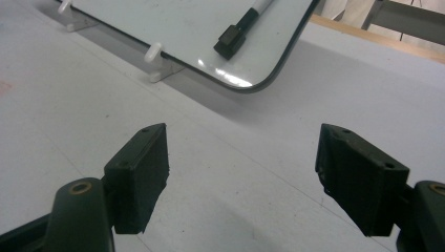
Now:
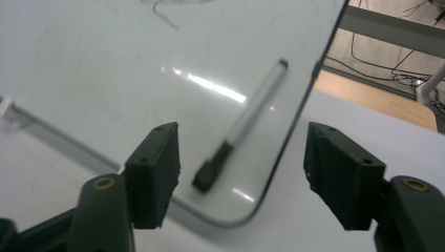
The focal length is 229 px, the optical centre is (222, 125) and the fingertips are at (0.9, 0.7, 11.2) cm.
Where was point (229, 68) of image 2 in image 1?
out of view
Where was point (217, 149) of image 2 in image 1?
[244, 14]
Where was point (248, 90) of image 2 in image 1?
out of view
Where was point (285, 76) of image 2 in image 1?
out of view
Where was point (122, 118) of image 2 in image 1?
[159, 6]
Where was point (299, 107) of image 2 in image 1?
out of view
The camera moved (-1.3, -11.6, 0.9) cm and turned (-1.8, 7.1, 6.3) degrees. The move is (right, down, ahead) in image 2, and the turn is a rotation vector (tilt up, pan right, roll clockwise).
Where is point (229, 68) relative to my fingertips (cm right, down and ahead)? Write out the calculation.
Same point in image 1: out of view, so can't triangulate
Depth by eye ≈ 19.2 cm
Right of the camera = (x − centre x) × depth / focal length = (229 − 222) × 19.2 / 229 = 0.6 cm
Down from the camera = (y − centre y) × depth / focal length = (68 − 125) × 19.2 / 229 = -4.8 cm
From the fingertips = (right, down, depth) − fingertips = (0.6, -4.8, 19.2) − (0.9, 0.7, 11.2) = (-0.3, -5.5, 8.0) cm
Between the fingers? no
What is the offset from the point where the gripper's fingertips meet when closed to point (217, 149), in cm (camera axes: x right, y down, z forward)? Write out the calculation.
Same point in image 1: (244, 14)
Lens distortion: small
With the camera's turn undone = (244, 14) rotated by (1.8, -7.1, -6.3) degrees = (203, 5)
Shift in y = 5 − 149 = -144 px
Pixels from centre = 5 − 125 = -120 px
Depth = (focal length × move down − pixels from centre × move ahead) / shift = (229 × (-11.6) − (-120) × 0.9) / (-144) = (-2656.4 − (-108)) / (-144) = -2548.4 / (-144) = 17.7 cm
Right of the camera = (x − centre x) × depth / focal length = (217 − 222) × 17.7 / 229 = -0.4 cm
Down from the camera = (y − centre y) × depth / focal length = (149 − 125) × 17.7 / 229 = 1.9 cm
From the fingertips = (right, down, depth) − fingertips = (-0.4, 1.9, 17.7) − (0.9, 0.7, 11.2) = (-1.3, 1.2, 6.5) cm
Between the fingers? no
